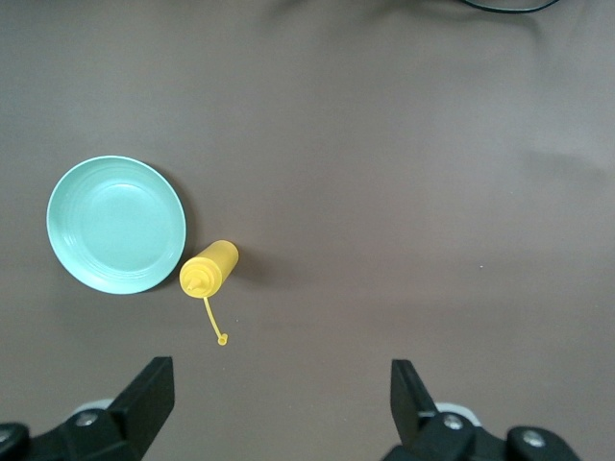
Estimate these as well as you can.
Should someone behind the camera, looking the same way, grab the yellow plastic squeeze bottle @ 204,273 with their left or right hand to avoid reaching across their body? Left
If the mint-green plate @ 116,220 is the target, which direction of camera turn would worsen the aim, right or left? Right
